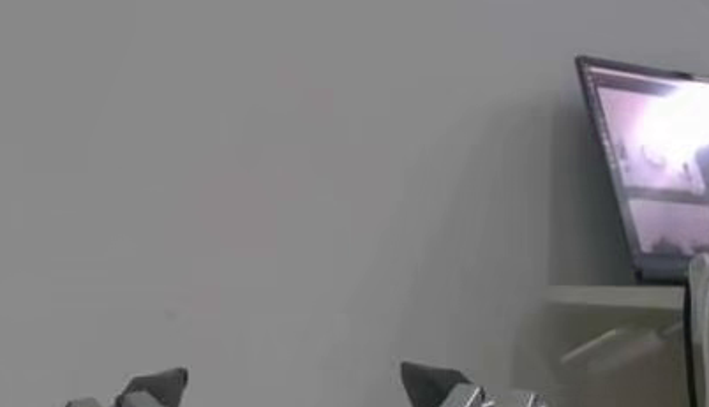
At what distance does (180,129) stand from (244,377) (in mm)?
232

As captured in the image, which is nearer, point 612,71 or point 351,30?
point 351,30

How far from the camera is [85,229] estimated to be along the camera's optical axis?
474 millimetres

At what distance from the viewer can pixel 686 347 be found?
426mm

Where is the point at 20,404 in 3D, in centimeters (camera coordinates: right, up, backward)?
(-27.9, -16.7, -44.1)

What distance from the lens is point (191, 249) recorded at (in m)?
0.506

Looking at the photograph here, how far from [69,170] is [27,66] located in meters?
0.094

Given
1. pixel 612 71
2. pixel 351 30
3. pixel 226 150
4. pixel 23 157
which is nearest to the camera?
pixel 23 157

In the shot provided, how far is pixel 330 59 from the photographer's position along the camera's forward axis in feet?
1.887

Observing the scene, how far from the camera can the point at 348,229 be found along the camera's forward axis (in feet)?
1.847

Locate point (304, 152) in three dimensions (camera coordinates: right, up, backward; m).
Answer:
(-0.049, 0.048, -0.555)

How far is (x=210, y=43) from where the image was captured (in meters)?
0.531

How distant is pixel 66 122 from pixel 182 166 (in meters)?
0.105

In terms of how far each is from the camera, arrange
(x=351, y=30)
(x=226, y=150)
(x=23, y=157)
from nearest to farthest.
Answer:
(x=23, y=157)
(x=226, y=150)
(x=351, y=30)

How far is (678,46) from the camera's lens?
74.8 cm

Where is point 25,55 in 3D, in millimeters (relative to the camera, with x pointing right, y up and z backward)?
(-277, 126, -469)

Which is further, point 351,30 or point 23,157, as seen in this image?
point 351,30

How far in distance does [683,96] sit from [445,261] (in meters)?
0.329

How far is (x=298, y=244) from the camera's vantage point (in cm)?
54.3

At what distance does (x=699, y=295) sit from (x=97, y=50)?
0.507 meters

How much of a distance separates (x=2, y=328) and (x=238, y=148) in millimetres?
256

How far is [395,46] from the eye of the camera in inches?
23.78
